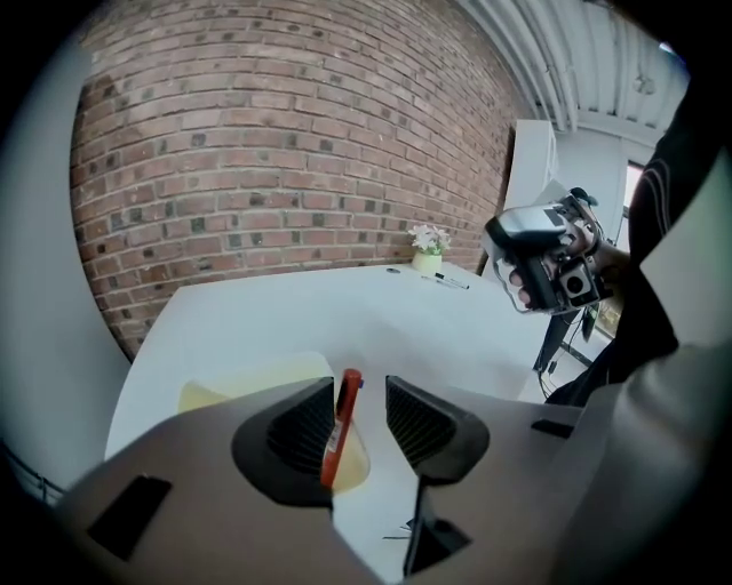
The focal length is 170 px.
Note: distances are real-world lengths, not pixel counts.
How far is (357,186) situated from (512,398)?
0.683 m

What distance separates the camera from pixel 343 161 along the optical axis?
0.469m

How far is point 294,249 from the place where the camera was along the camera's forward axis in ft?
1.730

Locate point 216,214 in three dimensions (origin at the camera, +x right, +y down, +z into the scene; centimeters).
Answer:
(-40.5, -21.2, 36.0)

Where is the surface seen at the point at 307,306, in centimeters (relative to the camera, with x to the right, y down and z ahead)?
(-13.3, 3.4, 38.0)

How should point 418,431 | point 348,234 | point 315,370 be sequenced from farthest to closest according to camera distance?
1. point 348,234
2. point 315,370
3. point 418,431

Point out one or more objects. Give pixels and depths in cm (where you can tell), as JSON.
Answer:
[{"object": "orange-red pen", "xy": [339, 423]}, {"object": "holder", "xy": [246, 387], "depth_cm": 19.1}]

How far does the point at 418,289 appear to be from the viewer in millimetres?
540

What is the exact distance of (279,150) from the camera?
1.203 ft

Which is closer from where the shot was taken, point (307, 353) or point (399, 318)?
point (307, 353)

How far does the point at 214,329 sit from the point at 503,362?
0.574 metres

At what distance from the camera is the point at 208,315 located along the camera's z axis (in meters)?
0.295

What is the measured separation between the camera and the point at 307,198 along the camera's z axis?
18.60 inches

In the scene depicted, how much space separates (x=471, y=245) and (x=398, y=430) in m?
1.297

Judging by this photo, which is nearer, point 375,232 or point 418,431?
point 418,431

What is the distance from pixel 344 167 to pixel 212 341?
58.1cm

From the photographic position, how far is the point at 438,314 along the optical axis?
16.31 inches

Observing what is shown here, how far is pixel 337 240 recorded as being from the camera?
0.593m
